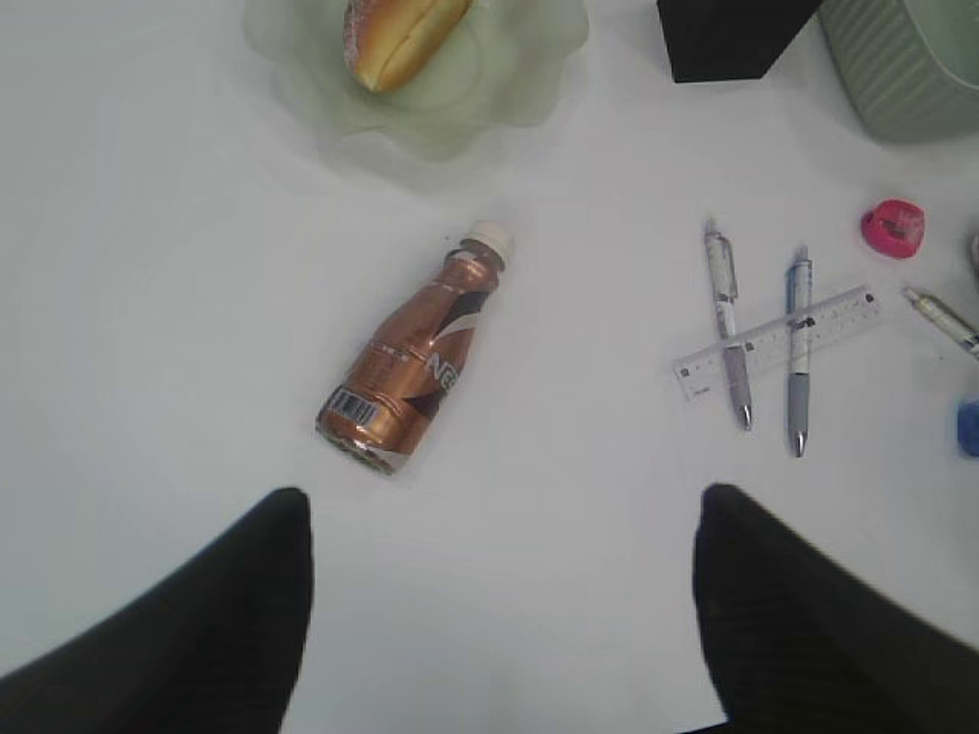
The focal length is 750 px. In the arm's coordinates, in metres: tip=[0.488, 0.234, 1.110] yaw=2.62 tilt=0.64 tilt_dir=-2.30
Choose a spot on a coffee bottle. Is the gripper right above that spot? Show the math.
Coffee bottle: at (416, 369)
Where the gripper would land: (408, 542)
Gap right in the image ≈ 0.000 m
Gap up in the image ≈ 0.093 m
Image right, in the arm's axes = (cos(yaw), sin(yaw)) = (cos(2.62), sin(2.62)) = (-0.867, 0.498)
Image up, in the arm's axes = (-sin(yaw), cos(yaw)) = (-0.498, -0.867)
Move = gap right × image right + gap up × image up = 0.000 × (-0.867, 0.498) + 0.093 × (-0.498, -0.867) = (-0.046, -0.081) m
New position = tip + move = (0.488, 0.234) + (-0.046, -0.081) = (0.442, 0.153) m
Distance to move = √((-0.046)² + (-0.081)²) = 0.093 m
Lined up (within 0.02 m)? 0.093 ≥ 0.02, so no
